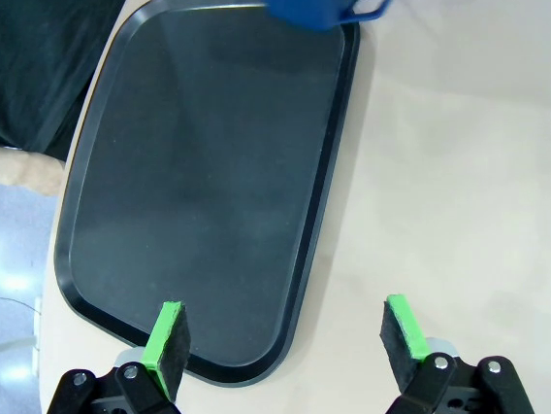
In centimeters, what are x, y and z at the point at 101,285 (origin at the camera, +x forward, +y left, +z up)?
(31.2, 17.2, -7.6)

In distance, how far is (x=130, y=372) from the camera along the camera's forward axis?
0.092 meters

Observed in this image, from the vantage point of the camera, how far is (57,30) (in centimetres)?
32.8

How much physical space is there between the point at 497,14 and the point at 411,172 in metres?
0.171

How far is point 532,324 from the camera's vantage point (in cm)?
20.1

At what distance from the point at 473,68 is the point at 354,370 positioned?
0.830 ft

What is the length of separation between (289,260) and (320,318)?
0.049 meters

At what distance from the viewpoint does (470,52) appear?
0.234m

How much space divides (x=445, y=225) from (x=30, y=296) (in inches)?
78.30

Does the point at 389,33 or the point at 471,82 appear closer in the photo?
the point at 471,82

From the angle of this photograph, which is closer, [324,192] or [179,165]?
[324,192]

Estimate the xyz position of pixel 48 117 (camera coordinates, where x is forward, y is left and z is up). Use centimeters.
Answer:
(38.7, 30.0, 11.9)

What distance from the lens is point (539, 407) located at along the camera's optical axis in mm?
188

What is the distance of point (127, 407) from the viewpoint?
0.088 metres

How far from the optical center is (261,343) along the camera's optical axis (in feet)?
0.847

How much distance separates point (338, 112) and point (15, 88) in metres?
0.382

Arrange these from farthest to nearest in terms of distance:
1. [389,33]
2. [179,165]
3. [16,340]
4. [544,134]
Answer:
[16,340], [179,165], [389,33], [544,134]

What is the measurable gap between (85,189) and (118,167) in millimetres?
51

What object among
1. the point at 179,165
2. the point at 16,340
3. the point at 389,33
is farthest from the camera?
the point at 16,340

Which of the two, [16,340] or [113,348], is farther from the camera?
[16,340]

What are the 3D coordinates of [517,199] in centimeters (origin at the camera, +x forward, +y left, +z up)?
(21.5, -17.7, 0.6)

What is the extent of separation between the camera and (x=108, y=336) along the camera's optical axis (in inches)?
12.17

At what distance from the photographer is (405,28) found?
25.3 cm
